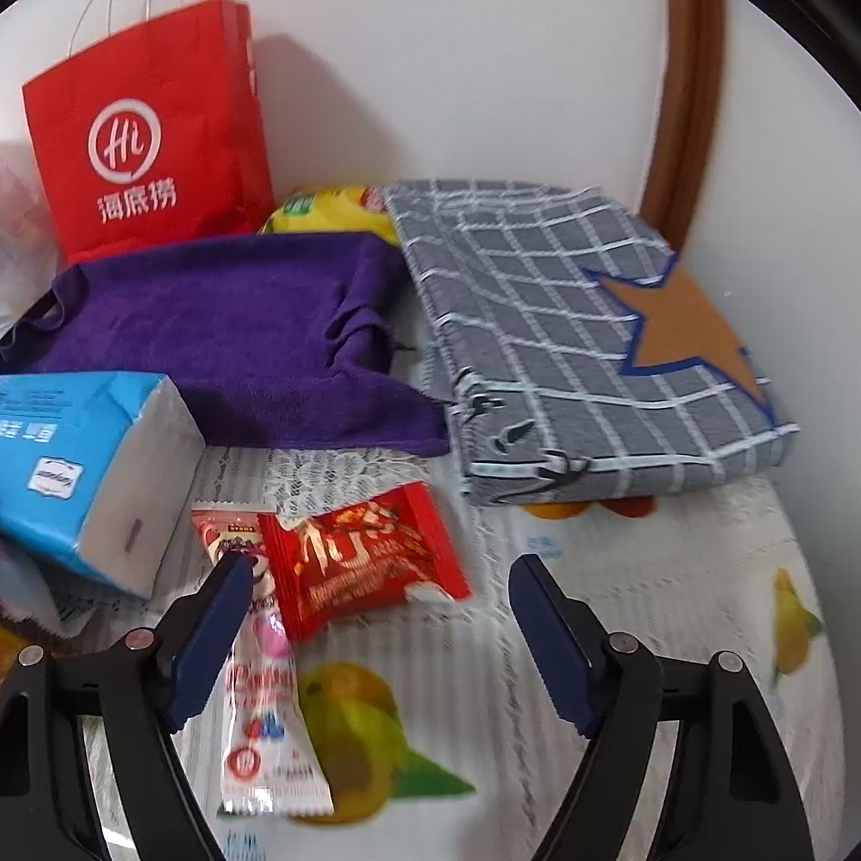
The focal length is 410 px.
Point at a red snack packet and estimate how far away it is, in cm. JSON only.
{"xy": [384, 551], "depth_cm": 14.0}
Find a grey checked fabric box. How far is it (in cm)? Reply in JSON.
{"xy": [546, 408], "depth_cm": 17.0}
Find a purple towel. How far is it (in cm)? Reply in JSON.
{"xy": [270, 336], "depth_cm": 25.5}
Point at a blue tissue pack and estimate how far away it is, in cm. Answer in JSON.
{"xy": [79, 467], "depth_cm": 11.9}
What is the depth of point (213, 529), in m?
0.147
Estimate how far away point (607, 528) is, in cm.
16.9
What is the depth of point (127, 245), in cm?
31.1
